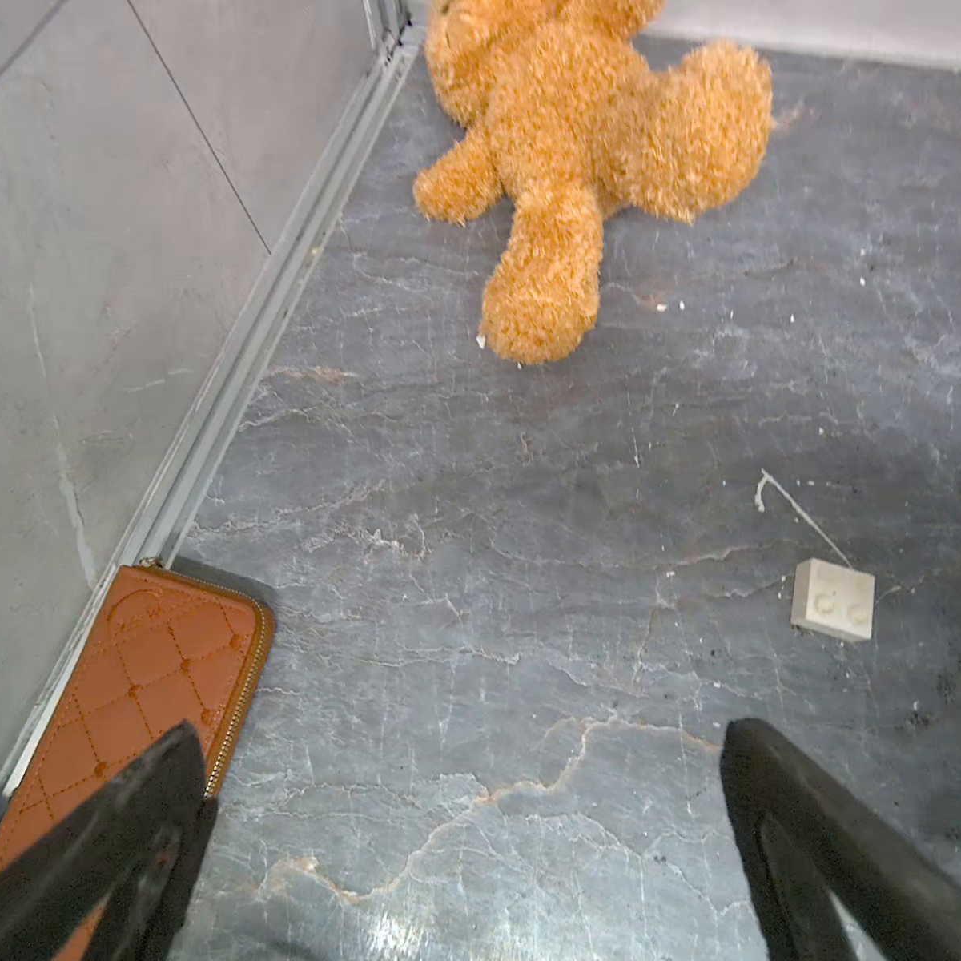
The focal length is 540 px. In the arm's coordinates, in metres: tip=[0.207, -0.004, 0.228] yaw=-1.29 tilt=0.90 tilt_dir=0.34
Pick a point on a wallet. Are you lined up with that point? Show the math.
Wallet: pixel (150, 682)
Spot straight below the gripper: (499, 735)
Error right in the image ≈ -0.187 m
Error up in the image ≈ 0.025 m
Image right, in the arm's axes = (cos(yaw), sin(yaw)) = (cos(-1.29), sin(-1.29)) = (0.277, -0.961)
Image up, in the arm's axes = (-sin(yaw), cos(yaw)) = (0.961, 0.277)
Move = error right × image right + error up × image up = -0.187 × (0.277, -0.961) + 0.025 × (0.961, 0.277) = (-0.028, 0.187) m
Goal = tip + move = (0.207, -0.004) + (-0.028, 0.187) = (0.179, 0.183) m
Length of the move = √((-0.028)² + 0.187²) = 0.189 m
Lined up (within 0.02 m)? 0.189 ≥ 0.02, so no
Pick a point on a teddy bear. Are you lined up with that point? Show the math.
Teddy bear: pixel (583, 150)
Spot straight below the gripper: (499, 735)
Error right in the image ≈ 0.065 m
Error up in the image ≈ 0.323 m
Image right, in the arm's axes = (cos(yaw), sin(yaw)) = (cos(-1.29), sin(-1.29)) = (0.277, -0.961)
Image up, in the arm's axes = (-sin(yaw), cos(yaw)) = (0.961, 0.277)
Move = error right × image right + error up × image up = 0.065 × (0.277, -0.961) + 0.323 × (0.961, 0.277) = (0.328, 0.027) m
Goal = tip + move = (0.207, -0.004) + (0.328, 0.027) = (0.535, 0.023) m
Length of the move = √(0.328² + 0.027²) = 0.329 m
Lined up (within 0.02 m)? 0.329 ≥ 0.02, so no
